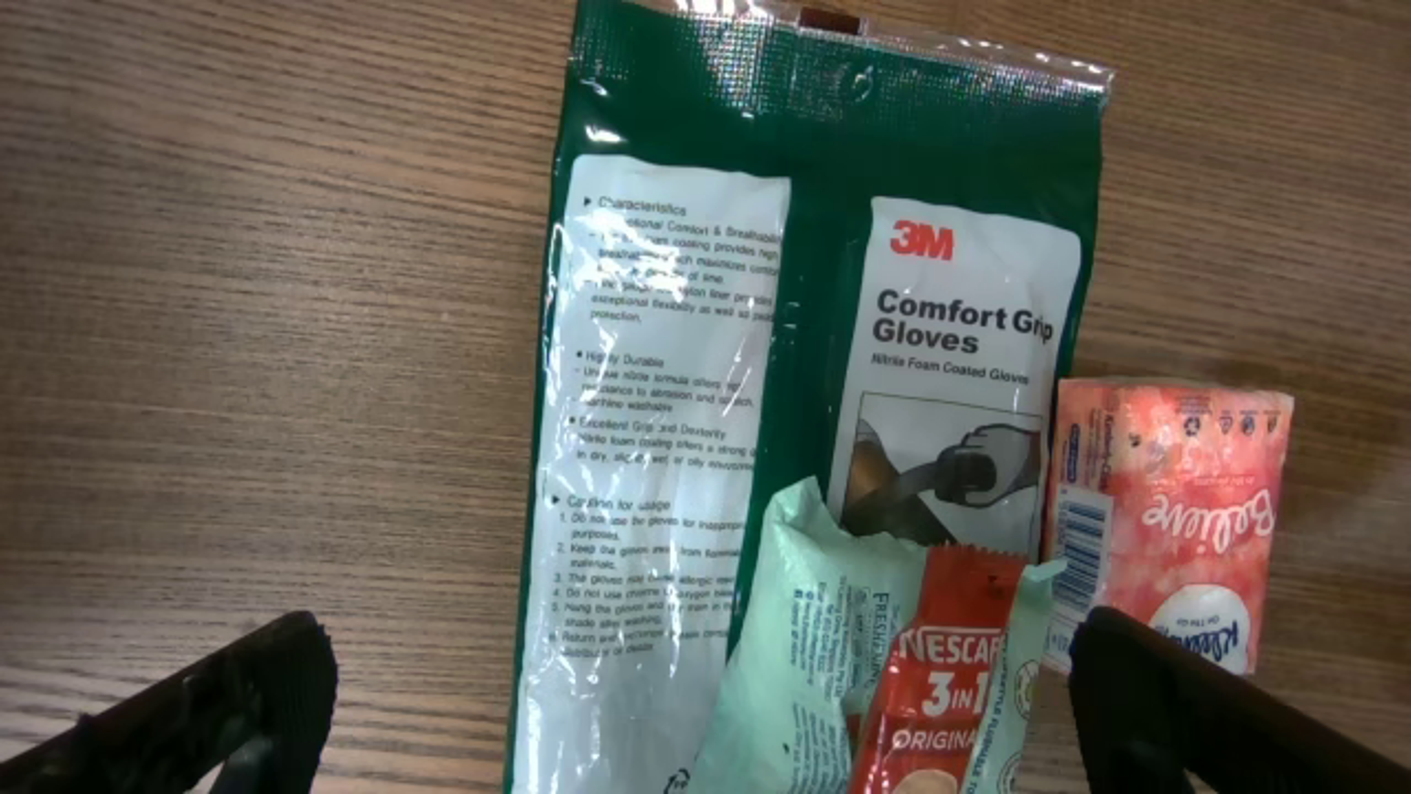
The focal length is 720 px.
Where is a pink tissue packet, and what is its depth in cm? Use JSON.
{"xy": [1169, 451], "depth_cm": 16.4}
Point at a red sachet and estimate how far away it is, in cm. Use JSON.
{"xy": [933, 687], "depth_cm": 13.1}
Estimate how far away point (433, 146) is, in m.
0.168
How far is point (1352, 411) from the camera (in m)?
0.206
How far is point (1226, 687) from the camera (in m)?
0.074
